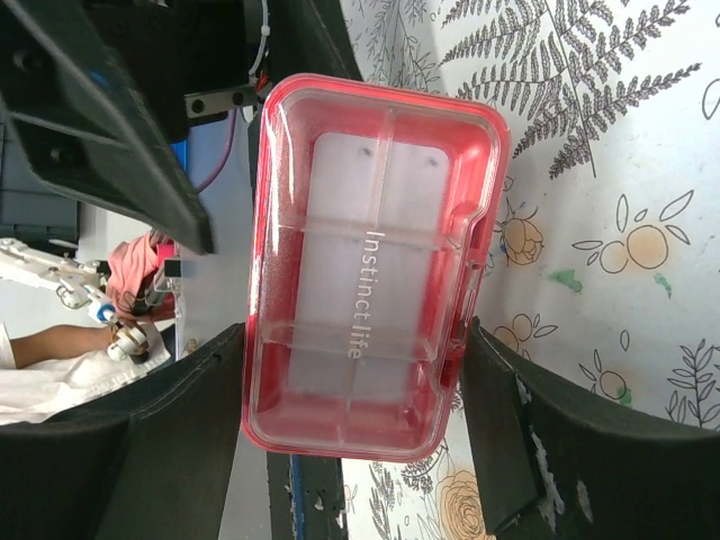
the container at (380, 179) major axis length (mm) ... 109
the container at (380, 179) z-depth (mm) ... 127
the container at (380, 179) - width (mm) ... 66
